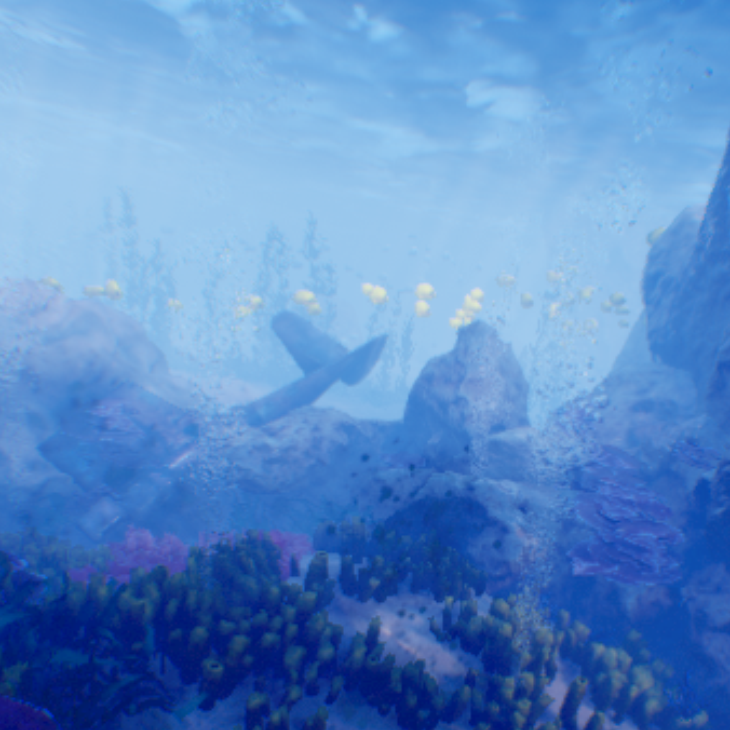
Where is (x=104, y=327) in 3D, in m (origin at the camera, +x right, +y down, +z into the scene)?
(-6.41, -0.74, 18.90)

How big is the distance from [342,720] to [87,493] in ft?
33.8

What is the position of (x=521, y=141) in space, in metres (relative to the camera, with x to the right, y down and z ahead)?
(7.24, -9.73, 32.75)

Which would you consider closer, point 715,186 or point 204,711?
point 204,711

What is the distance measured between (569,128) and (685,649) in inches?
964

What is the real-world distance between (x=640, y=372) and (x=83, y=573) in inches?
492

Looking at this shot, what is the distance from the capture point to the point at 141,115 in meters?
44.1

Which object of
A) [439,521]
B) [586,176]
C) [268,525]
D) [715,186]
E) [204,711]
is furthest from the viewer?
[586,176]

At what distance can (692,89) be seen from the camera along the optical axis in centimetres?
2184

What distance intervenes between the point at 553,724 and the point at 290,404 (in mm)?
12551

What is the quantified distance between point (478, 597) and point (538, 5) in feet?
49.7

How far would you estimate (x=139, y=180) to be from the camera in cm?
8552

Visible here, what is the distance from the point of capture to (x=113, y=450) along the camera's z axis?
15.8 m

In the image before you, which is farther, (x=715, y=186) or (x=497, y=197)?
(x=497, y=197)

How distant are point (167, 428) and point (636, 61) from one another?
641 inches

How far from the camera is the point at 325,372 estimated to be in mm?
19029

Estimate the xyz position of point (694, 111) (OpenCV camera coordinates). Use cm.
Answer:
(1112, -829, 2379)

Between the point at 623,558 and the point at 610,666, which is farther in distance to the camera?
the point at 623,558

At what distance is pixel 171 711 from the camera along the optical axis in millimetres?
6214

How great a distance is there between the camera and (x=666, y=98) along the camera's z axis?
23.1 meters

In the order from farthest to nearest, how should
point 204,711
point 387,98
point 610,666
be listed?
1. point 387,98
2. point 610,666
3. point 204,711

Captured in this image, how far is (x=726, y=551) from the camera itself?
355 inches

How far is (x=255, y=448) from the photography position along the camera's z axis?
47.4 feet
